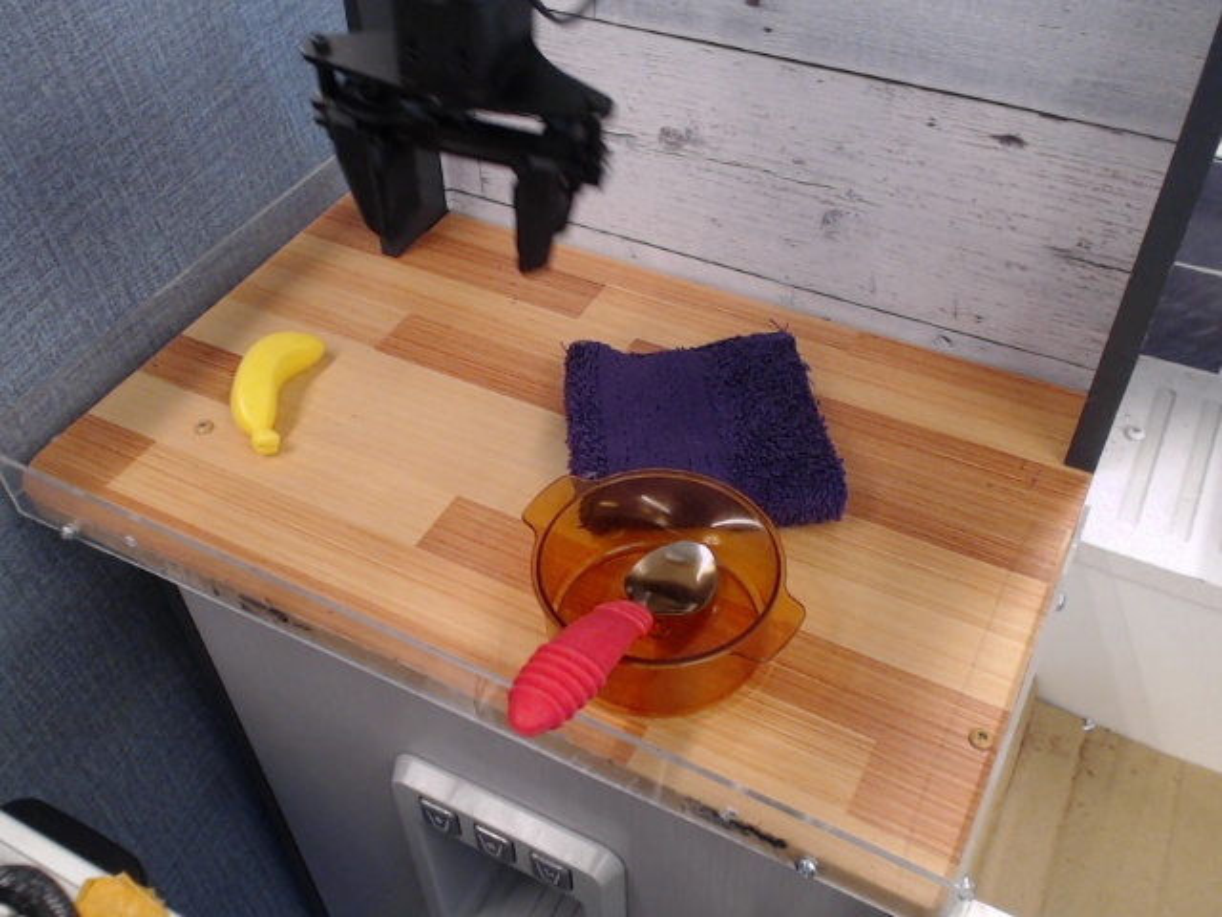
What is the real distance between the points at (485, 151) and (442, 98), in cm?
2.6
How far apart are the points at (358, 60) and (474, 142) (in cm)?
4.4
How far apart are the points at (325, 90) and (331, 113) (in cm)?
1.2
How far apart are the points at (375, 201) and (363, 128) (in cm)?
3.0
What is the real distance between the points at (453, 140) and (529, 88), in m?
0.033
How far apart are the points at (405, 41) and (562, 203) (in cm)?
6.9
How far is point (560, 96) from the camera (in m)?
0.360
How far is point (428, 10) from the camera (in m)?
0.335
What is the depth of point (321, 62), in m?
0.368
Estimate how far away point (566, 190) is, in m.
0.377
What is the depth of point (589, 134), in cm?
36.3
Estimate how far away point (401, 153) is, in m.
0.406
